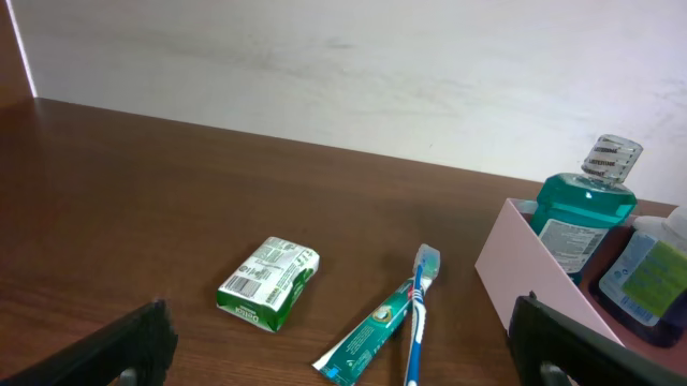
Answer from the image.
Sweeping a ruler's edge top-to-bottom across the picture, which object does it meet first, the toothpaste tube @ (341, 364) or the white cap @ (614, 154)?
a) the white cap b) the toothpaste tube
a) the white cap
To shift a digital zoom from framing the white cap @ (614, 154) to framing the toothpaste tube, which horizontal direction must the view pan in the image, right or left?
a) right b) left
b) left
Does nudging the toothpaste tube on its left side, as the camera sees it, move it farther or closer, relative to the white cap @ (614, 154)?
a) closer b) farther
a) closer
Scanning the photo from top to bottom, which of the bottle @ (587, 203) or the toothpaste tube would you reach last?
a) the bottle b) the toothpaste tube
b) the toothpaste tube
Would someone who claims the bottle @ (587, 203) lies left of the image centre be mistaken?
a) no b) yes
b) yes
